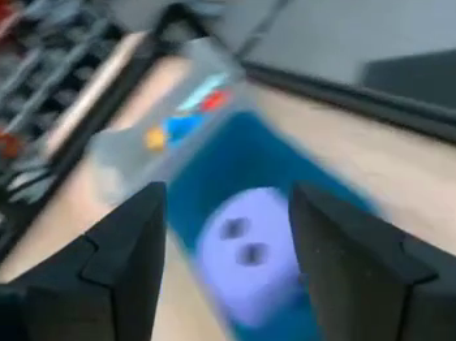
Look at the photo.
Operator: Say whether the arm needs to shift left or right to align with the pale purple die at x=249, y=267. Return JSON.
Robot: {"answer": "right"}
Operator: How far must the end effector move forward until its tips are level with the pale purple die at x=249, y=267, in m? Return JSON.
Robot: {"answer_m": 0.127}
